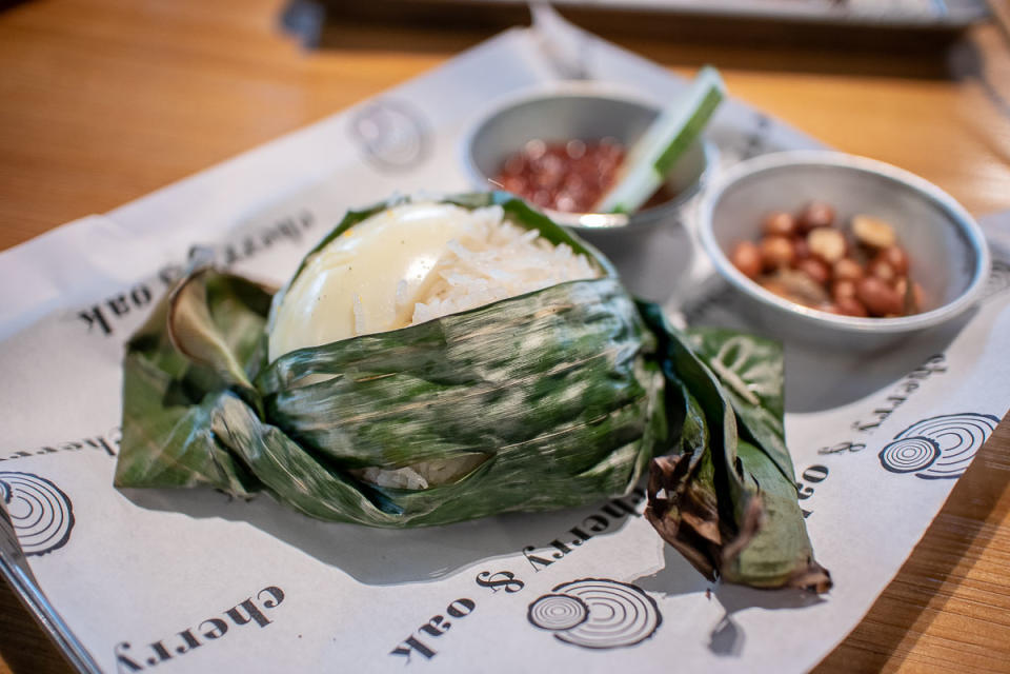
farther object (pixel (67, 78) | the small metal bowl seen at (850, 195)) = Pixel (67, 78).
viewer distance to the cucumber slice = 315 mm.
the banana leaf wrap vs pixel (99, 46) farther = Pixel (99, 46).
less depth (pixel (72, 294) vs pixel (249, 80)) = Pixel (72, 294).
